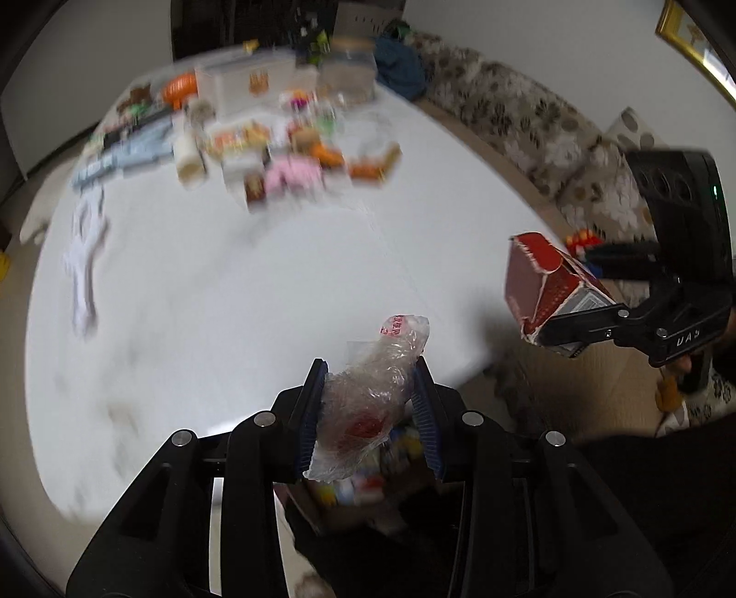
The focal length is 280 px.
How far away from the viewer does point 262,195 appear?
0.966ft

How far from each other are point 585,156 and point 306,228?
1300 millimetres

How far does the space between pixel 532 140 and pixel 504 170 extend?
0.231 m

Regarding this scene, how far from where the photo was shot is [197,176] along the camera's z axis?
11.74 inches

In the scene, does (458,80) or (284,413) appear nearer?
(284,413)

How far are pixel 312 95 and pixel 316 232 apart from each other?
1.347 ft

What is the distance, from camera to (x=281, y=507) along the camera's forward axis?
666 mm

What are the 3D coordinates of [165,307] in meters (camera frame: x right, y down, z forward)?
(-0.194, 0.008, 0.218)

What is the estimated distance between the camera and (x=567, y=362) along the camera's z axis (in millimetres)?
686

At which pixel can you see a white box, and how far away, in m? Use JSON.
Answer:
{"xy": [244, 86], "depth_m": 0.364}

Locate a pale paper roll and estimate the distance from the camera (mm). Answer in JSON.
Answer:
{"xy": [187, 159], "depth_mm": 273}

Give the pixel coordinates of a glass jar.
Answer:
(347,71)

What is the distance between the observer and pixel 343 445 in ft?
0.345

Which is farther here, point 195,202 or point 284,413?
point 195,202

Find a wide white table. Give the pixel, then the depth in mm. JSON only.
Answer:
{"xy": [276, 285], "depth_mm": 252}

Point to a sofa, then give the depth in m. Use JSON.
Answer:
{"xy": [543, 120], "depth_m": 0.960}

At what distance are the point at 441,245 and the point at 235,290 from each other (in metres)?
0.224

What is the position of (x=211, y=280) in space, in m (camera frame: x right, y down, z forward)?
(-0.152, -0.018, 0.242)

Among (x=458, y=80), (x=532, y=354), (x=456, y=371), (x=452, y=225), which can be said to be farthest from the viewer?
(x=458, y=80)

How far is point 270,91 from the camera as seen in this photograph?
0.413 m

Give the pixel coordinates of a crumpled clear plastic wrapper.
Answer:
(371,395)

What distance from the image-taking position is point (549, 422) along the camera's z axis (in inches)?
29.94

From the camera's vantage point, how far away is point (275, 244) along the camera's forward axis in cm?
27.4
